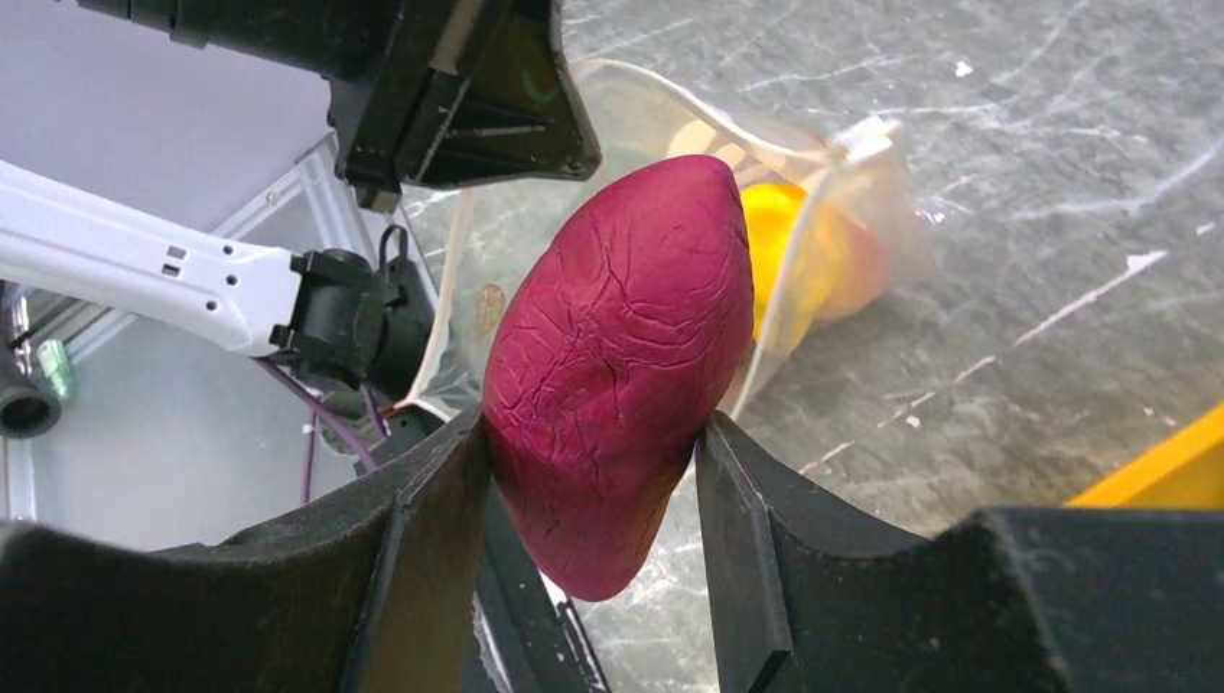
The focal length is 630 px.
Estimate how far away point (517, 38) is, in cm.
17.8
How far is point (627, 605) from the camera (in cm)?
41.6
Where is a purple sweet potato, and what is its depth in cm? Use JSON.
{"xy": [622, 340], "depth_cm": 11.4}
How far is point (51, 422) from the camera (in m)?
0.670
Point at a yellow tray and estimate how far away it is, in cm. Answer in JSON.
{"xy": [1171, 480], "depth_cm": 31.5}
